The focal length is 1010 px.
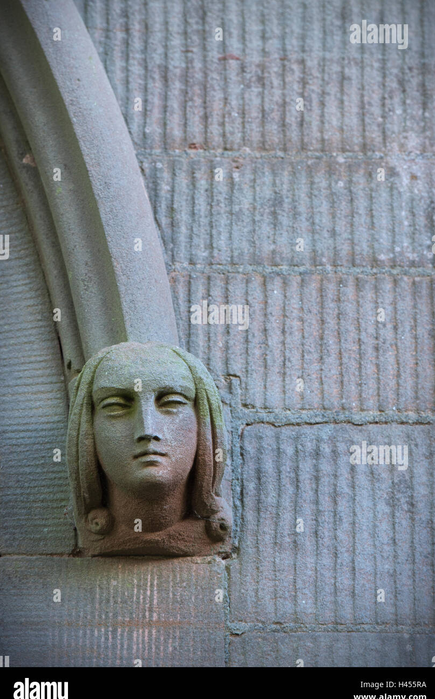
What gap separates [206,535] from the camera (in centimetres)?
265

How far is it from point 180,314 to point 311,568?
2.58ft

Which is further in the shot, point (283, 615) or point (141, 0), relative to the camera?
point (141, 0)

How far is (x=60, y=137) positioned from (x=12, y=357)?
654mm

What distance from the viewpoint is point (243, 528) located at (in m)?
2.70

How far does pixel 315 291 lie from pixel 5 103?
3.66 feet

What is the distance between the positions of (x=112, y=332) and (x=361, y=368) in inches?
27.9

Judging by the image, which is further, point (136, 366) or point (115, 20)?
point (115, 20)

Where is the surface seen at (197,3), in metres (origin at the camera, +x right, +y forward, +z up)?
(-0.06, 3.21, 1.10)

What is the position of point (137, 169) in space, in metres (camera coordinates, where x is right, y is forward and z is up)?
(-0.23, 2.96, 0.53)

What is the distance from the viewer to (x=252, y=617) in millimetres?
2623

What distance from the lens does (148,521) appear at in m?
2.55

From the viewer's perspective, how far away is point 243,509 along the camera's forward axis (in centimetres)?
272

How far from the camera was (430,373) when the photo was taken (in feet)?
9.41

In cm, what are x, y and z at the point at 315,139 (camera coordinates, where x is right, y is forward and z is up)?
(30, 307, 64)

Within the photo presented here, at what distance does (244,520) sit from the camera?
8.89ft

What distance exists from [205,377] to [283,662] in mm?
749

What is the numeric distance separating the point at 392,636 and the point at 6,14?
83.4 inches

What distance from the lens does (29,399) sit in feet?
9.29

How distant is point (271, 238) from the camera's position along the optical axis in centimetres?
296
